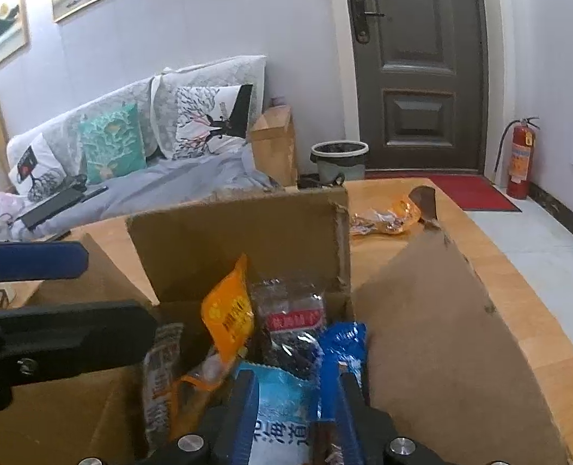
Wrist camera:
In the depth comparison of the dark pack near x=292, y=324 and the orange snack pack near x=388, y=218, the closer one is the dark pack.
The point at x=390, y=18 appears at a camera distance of 161.7 centimeters.
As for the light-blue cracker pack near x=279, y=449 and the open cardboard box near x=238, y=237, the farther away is the open cardboard box.
